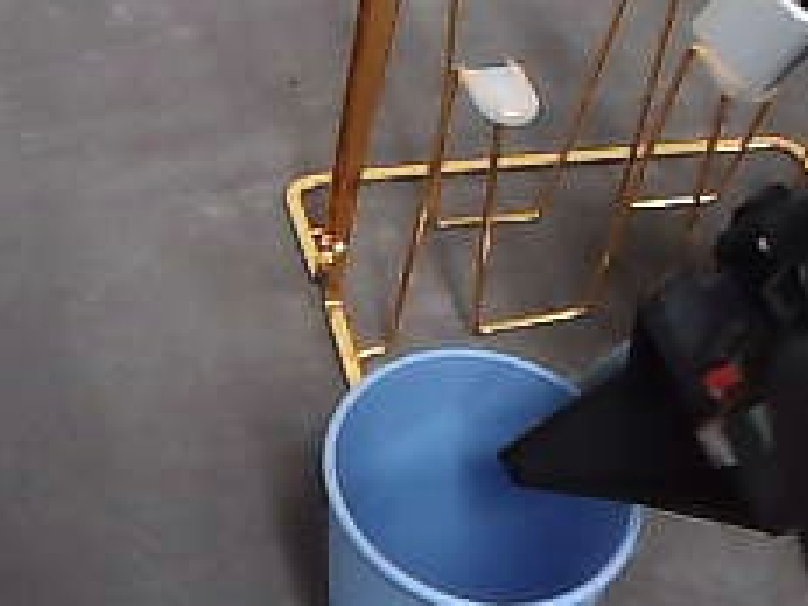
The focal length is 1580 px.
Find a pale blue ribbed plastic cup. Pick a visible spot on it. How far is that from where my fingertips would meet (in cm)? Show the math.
Where the fingertips would meet: at (242, 400), depth: about 13.3 cm
Pale blue ribbed plastic cup: at (501, 548), depth: about 46.7 cm
Forward = object depth - fingertip depth = 46.7 - 13.3 = 33.4 cm
Right of the fingertips: about 7.6 cm
Down from the fingertips: about 11.1 cm
Distance = sqrt(forward^2 + right^2 + down^2) = sqrt(33.4^2 + 7.6^2 + 11.1^2) = 36.0 cm
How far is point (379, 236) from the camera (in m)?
0.63
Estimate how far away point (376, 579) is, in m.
0.40
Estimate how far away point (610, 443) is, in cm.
41.2
